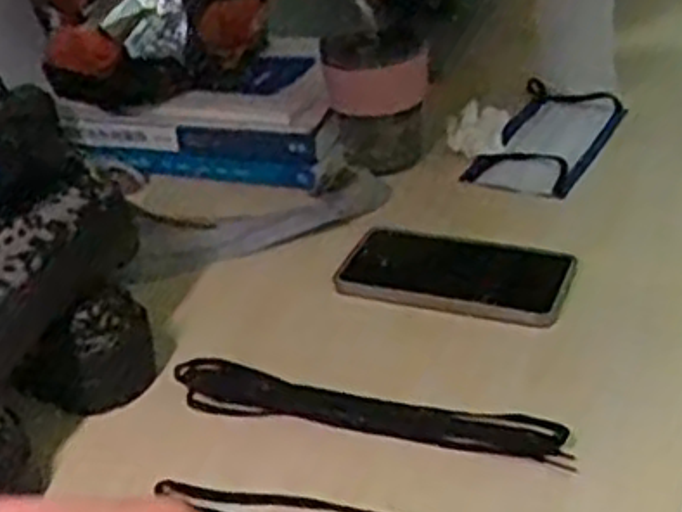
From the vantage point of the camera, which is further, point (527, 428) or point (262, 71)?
point (262, 71)

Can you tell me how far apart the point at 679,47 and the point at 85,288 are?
0.719m

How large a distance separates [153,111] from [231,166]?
79mm

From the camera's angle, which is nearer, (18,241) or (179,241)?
(18,241)

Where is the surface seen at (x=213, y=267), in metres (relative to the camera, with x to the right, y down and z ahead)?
(-0.092, 0.008, 0.729)

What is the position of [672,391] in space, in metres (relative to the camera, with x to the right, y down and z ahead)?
(0.184, 0.076, 0.543)

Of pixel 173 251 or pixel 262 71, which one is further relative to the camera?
pixel 262 71

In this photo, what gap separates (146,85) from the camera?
2.706 feet

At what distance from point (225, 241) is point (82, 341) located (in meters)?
0.194

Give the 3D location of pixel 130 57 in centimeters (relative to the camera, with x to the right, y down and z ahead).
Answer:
(-16.7, -15.8, 80.8)

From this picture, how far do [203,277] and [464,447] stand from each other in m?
0.260

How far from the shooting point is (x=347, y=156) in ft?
2.755

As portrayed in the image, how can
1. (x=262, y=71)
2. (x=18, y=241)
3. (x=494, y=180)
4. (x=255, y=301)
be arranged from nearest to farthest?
(x=18, y=241), (x=255, y=301), (x=494, y=180), (x=262, y=71)

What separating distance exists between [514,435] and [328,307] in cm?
19.1

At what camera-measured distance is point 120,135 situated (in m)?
0.872

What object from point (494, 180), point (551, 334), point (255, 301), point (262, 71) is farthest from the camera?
point (262, 71)

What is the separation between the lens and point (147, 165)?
2.888ft

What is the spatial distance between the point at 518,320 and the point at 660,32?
49.2 centimetres

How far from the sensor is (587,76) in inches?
41.31

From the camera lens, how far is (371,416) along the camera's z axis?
585 millimetres

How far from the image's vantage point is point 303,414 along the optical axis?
0.597m

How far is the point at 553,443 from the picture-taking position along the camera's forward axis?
21.41 inches

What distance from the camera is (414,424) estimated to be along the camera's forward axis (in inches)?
22.39
